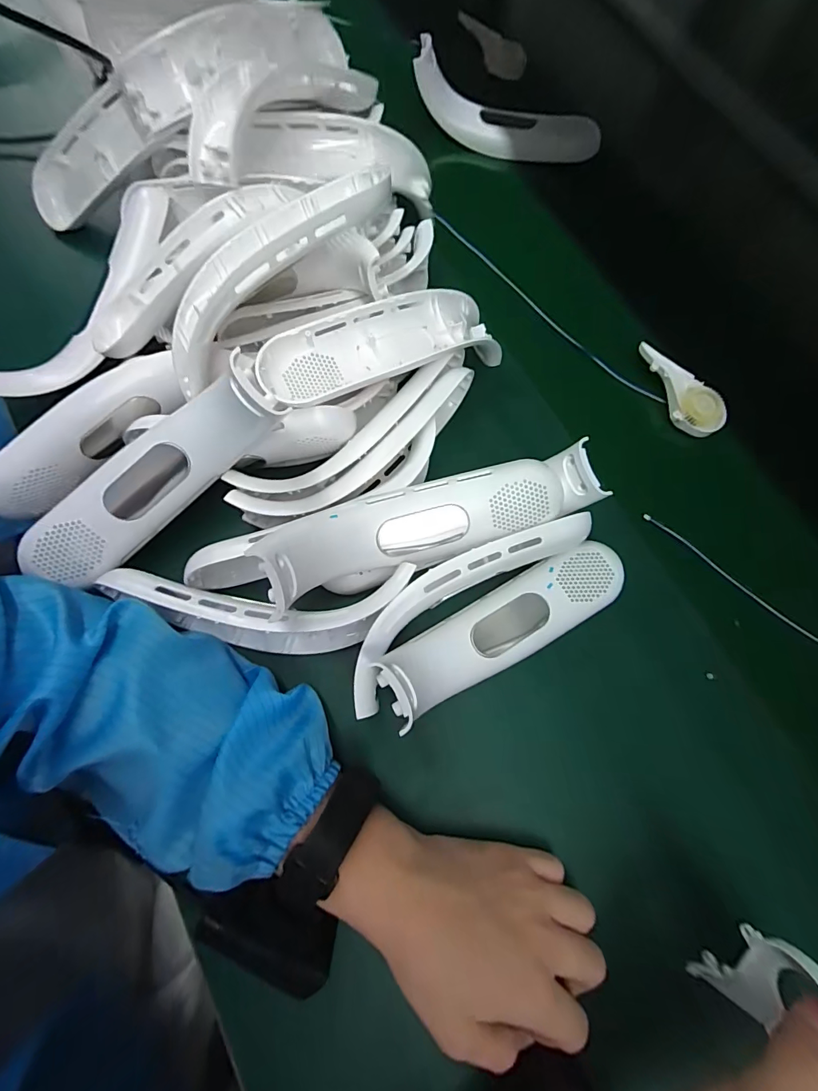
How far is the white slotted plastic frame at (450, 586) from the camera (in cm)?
28.2
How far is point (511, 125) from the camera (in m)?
0.42
